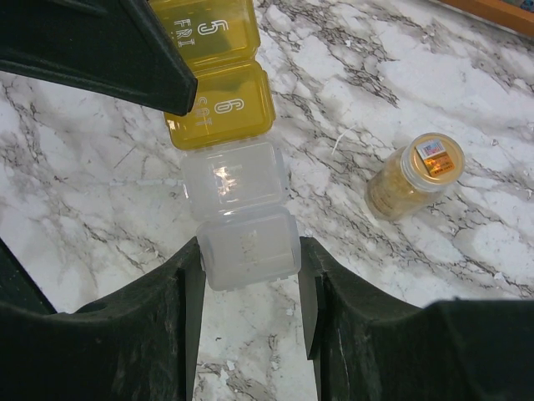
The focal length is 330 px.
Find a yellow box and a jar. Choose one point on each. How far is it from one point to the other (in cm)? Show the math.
Yellow box: at (234, 109), depth ≈ 12.5 cm
Jar: at (420, 170), depth ≈ 22.3 cm
Difference across the image ≈ 11.7 cm
Depth difference = 22.3 - 12.5 = 9.8 cm
Total distance = sqrt(difference across the image^2 + depth difference^2) = sqrt(11.7^2 + 9.8^2) = 15.3 cm
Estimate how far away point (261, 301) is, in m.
0.293
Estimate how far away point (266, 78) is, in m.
0.127
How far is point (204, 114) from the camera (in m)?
0.125
